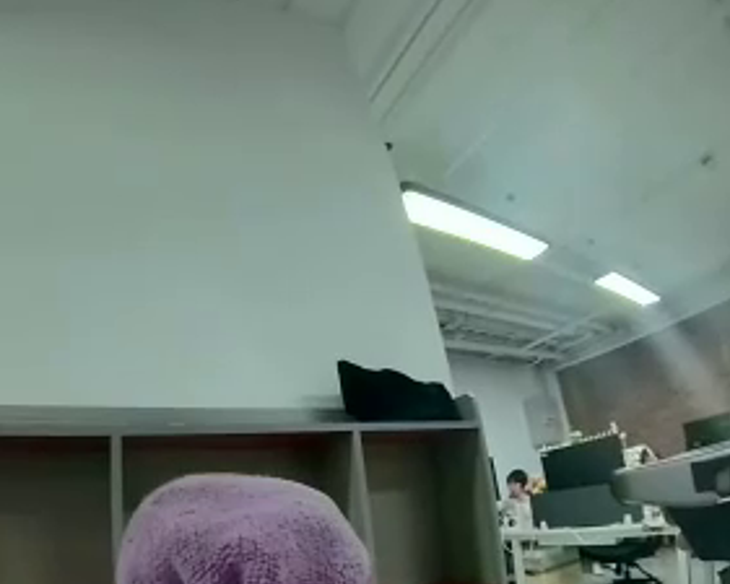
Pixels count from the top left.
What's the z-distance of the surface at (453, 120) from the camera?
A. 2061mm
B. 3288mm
A
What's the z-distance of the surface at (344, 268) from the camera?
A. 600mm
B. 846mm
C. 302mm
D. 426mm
B
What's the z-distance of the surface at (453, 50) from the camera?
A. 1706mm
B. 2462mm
A
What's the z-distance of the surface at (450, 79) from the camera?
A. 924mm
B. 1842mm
B
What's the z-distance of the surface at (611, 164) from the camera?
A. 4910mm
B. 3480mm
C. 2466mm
C
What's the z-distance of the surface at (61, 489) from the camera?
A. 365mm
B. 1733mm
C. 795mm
A
